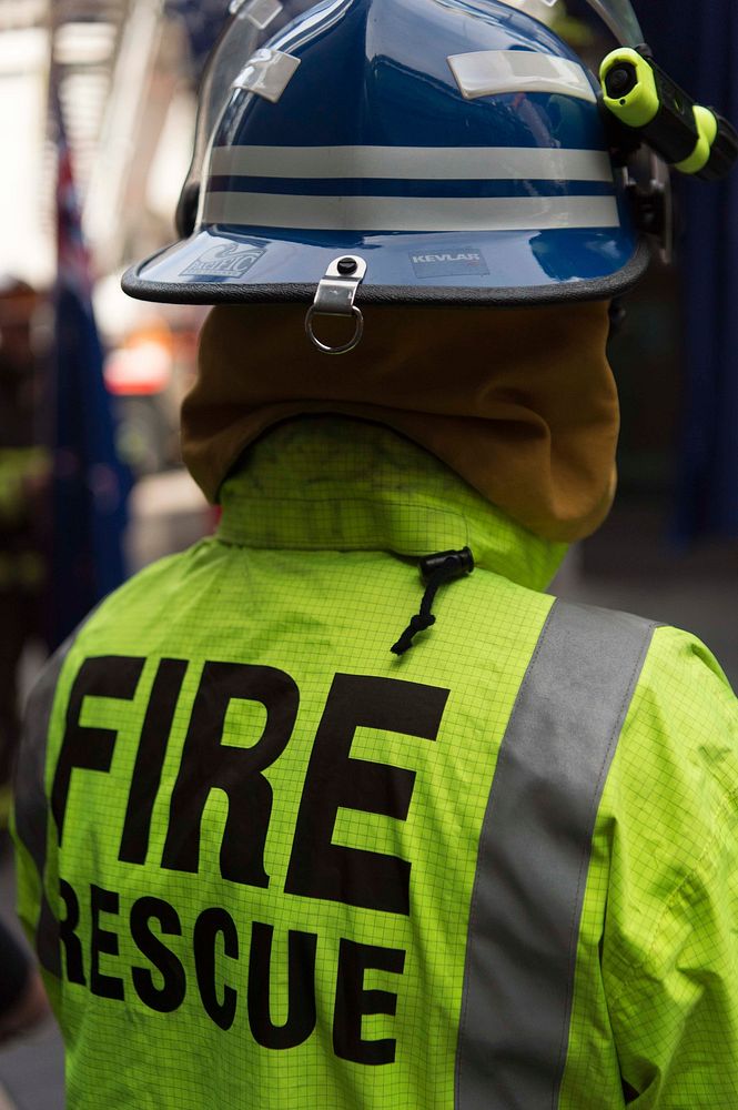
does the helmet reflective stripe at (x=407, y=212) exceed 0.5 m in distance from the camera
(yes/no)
yes
